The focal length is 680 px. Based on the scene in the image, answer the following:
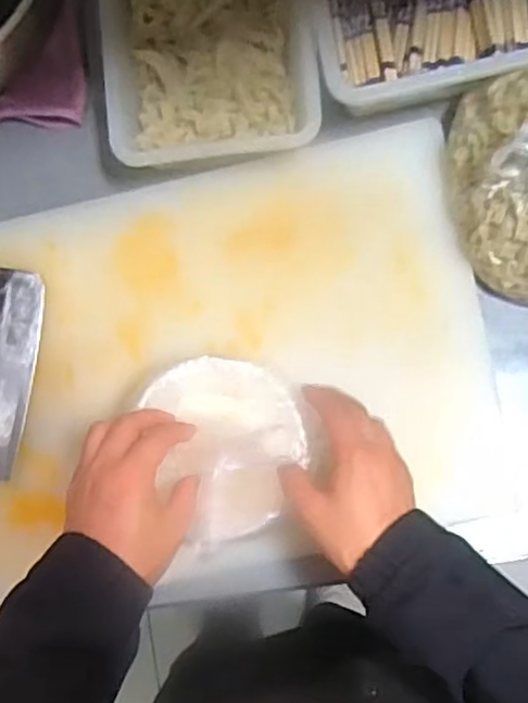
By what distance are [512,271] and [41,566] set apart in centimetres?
43.8

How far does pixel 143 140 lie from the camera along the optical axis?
2.036 ft

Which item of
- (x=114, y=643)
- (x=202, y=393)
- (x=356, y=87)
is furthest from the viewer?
(x=356, y=87)

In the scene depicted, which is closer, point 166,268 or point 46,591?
point 46,591

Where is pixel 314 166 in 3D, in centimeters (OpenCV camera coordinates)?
(4.3, -15.4, 62.0)

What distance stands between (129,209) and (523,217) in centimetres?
33.3

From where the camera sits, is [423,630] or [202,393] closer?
[423,630]

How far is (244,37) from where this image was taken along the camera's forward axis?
63.0 cm

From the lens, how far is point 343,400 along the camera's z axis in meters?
0.509

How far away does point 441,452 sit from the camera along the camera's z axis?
2.027ft

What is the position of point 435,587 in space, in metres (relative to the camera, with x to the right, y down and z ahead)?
(0.108, 0.148, 0.416)

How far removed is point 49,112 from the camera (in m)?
0.650

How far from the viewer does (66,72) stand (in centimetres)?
65.6

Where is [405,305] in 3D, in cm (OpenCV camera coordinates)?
(12.4, -3.7, 61.7)

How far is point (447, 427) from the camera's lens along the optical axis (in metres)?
0.618

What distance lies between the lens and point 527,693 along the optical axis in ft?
1.223

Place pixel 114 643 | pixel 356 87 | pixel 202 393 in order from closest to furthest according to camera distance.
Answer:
pixel 114 643
pixel 202 393
pixel 356 87

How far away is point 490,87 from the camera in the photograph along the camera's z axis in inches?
23.32

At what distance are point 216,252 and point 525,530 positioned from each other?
372mm

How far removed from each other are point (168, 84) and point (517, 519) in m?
0.494

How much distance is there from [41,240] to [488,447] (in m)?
0.442

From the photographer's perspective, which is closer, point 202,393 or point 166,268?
point 202,393

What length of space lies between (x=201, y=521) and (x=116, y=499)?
0.083 m
